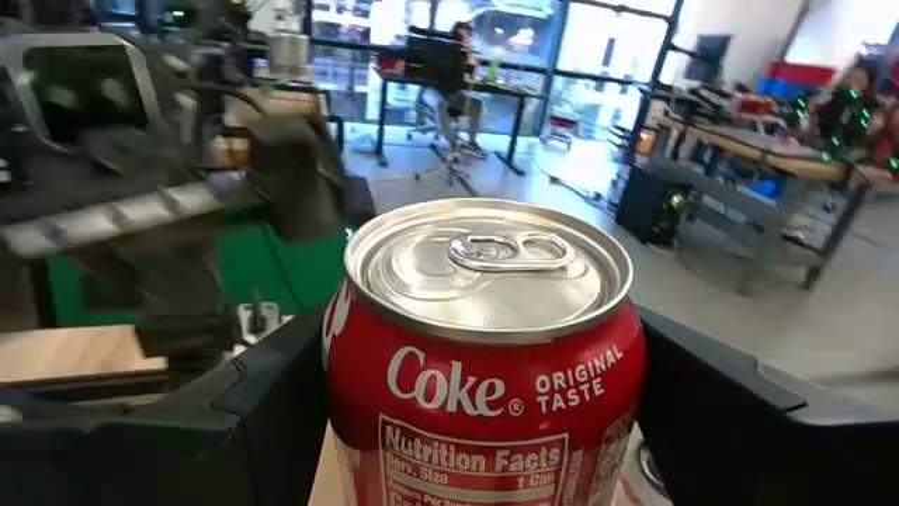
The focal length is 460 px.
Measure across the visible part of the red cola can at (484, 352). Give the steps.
Actual size ≈ 5.8 cm
Endpoints: (323, 352), (644, 352)
Apparent size = 644 − 323 = 321 px
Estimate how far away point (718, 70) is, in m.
3.46
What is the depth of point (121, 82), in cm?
19.4
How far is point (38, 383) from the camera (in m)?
0.49
